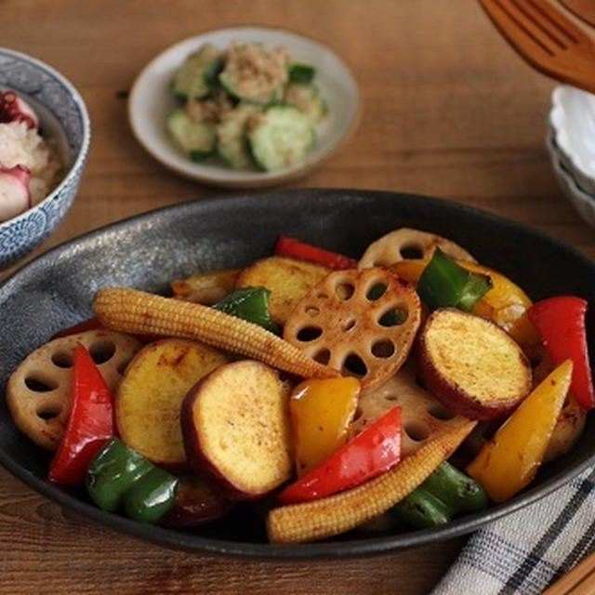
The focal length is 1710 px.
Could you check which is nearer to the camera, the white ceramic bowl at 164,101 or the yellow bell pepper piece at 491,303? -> yellow bell pepper piece
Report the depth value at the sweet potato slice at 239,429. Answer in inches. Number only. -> 22.9
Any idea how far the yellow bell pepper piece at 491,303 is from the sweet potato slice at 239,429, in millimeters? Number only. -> 119
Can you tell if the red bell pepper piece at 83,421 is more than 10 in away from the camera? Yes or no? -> Yes.
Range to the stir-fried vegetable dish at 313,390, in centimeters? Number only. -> 59.2
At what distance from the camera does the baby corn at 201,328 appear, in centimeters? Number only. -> 60.9
